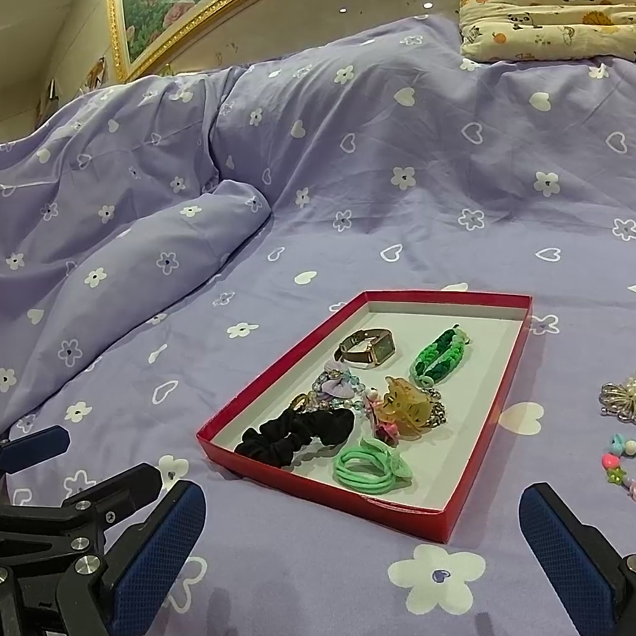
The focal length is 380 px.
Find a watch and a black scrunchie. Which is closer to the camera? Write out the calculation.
Watch: at (380, 348), depth ≈ 37.2 cm
Black scrunchie: at (288, 434), depth ≈ 28.6 cm
Depths: 28.6 < 37.2
Answer: black scrunchie
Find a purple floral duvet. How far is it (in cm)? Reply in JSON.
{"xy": [113, 267], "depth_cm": 55.7}
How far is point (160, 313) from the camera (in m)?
0.63
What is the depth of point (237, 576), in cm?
17.0
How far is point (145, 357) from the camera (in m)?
0.50
